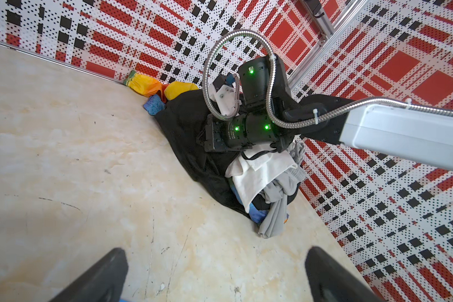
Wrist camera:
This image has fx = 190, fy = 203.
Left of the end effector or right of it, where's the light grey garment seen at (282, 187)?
right
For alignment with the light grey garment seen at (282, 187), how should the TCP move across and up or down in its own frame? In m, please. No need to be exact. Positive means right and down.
[0.14, 0.15]
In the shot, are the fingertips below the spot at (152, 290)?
no
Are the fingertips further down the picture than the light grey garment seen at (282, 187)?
yes
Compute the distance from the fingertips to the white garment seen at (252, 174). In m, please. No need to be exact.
0.31
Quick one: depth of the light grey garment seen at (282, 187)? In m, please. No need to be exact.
0.40
